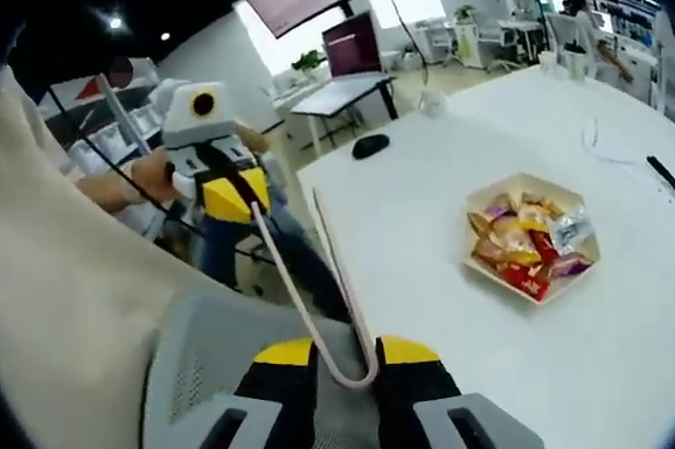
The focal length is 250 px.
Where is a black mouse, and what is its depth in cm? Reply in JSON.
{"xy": [370, 146], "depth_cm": 58.1}
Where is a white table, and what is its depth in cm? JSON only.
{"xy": [437, 215], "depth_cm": 37.5}
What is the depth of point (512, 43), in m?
2.109
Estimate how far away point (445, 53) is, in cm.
342.9
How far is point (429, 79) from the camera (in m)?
3.184
